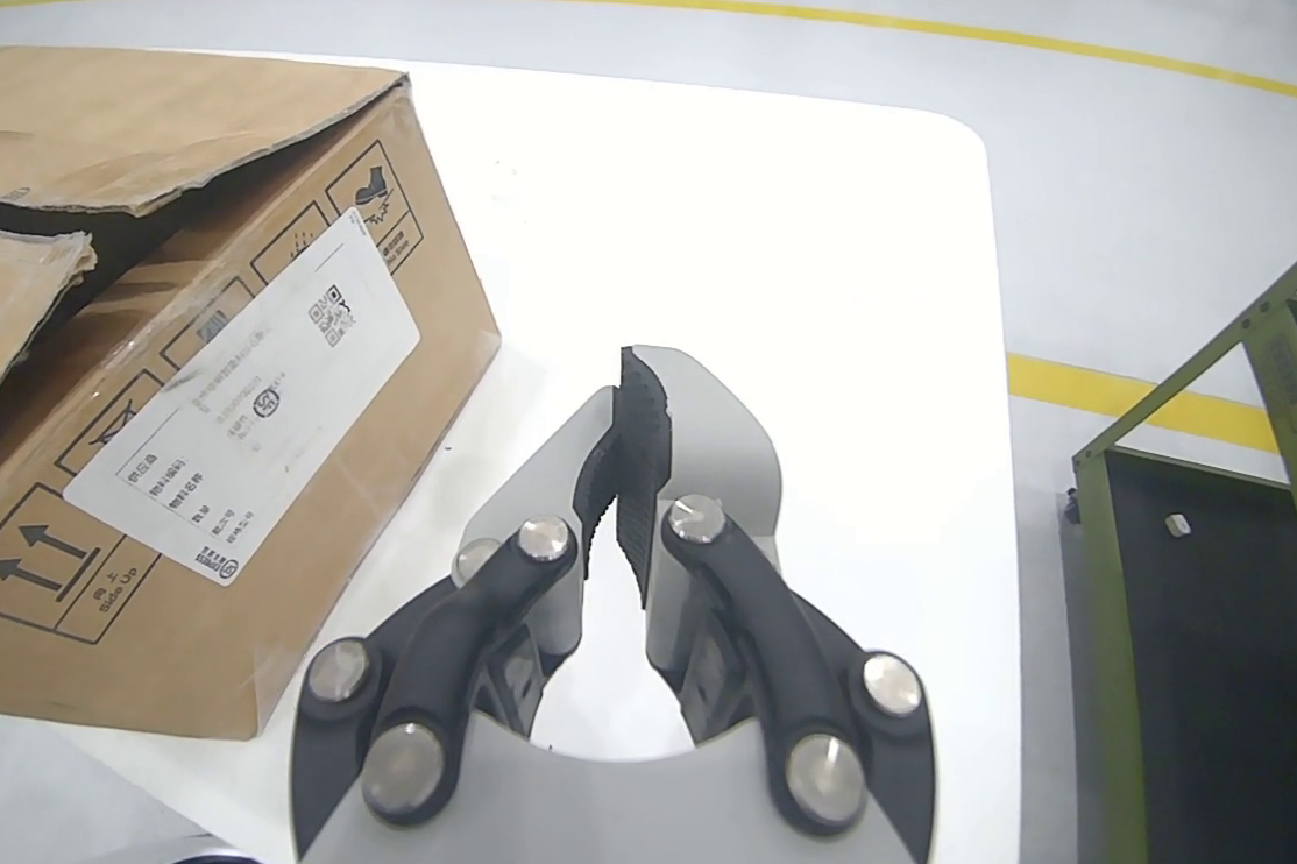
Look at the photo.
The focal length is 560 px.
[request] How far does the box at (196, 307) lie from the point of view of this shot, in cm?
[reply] 16 cm
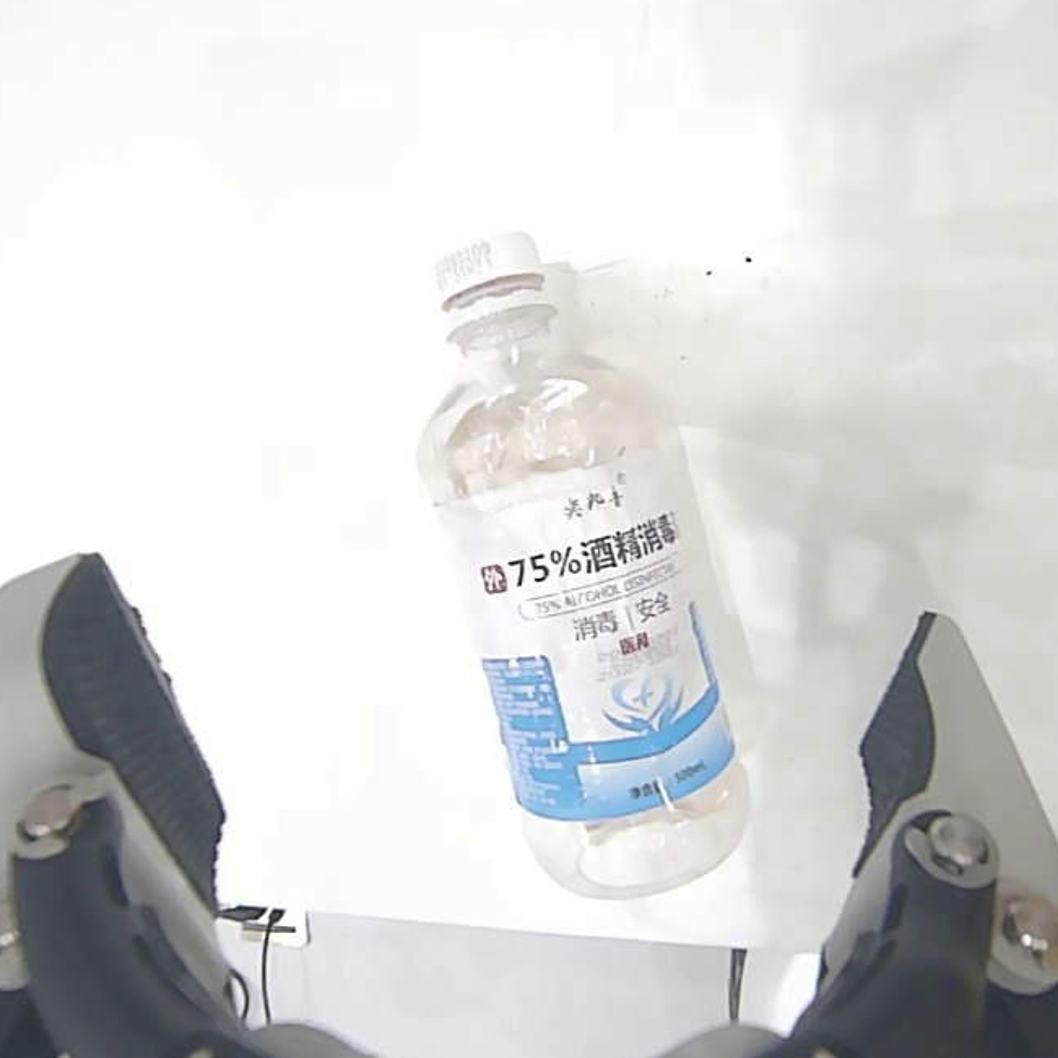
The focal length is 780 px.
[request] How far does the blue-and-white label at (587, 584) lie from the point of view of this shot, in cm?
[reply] 19 cm
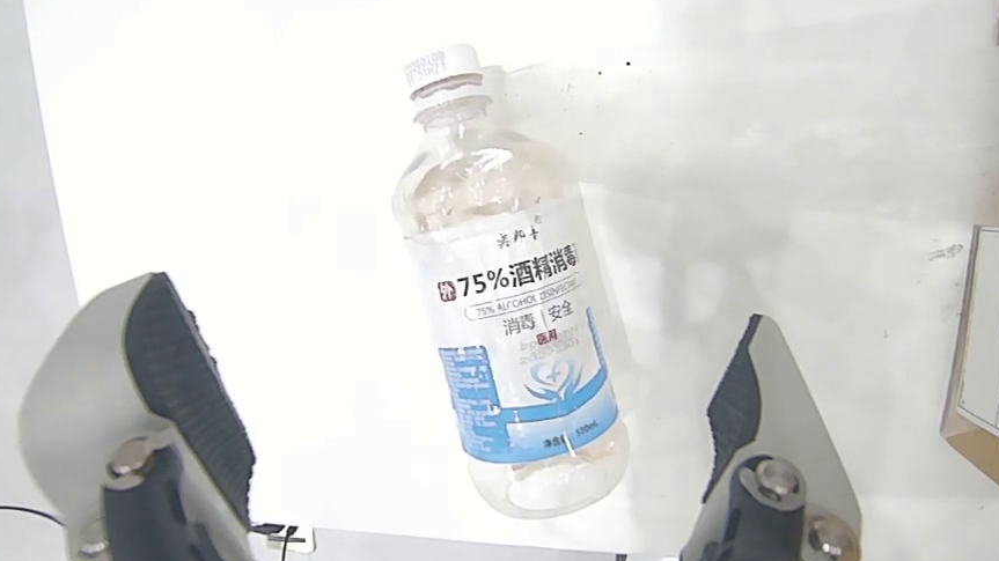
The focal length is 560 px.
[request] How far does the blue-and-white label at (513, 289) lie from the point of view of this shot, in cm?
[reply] 19 cm
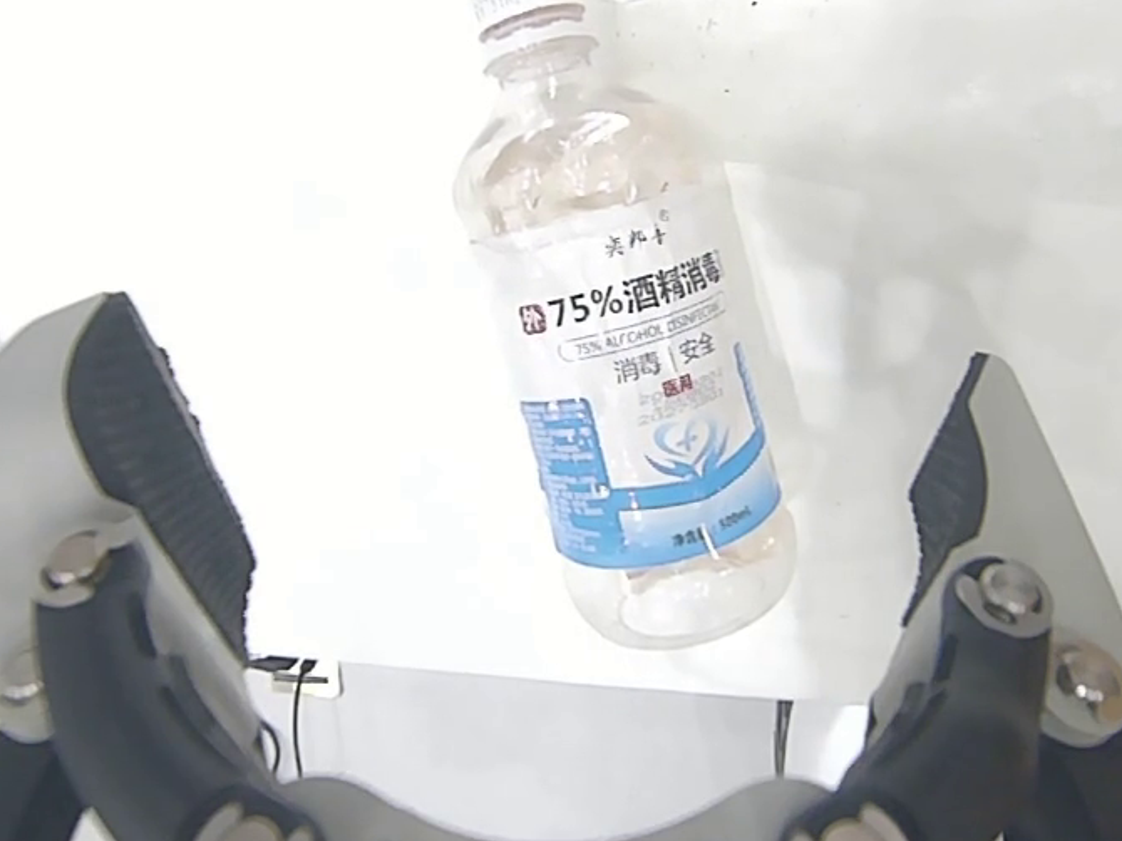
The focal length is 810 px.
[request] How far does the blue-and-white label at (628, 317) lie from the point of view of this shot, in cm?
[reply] 19 cm
